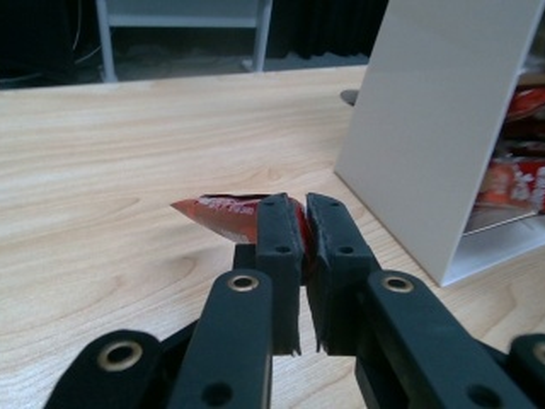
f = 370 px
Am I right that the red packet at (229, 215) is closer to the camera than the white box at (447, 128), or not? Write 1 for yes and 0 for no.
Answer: 1
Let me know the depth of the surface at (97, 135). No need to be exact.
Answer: 29 cm
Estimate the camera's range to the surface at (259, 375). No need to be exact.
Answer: 5 cm
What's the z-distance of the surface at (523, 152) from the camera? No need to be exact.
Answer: 20 cm
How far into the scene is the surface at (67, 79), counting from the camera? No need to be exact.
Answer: 134 cm
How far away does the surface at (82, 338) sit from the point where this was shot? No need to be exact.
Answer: 17 cm
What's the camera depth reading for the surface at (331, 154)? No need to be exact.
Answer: 33 cm
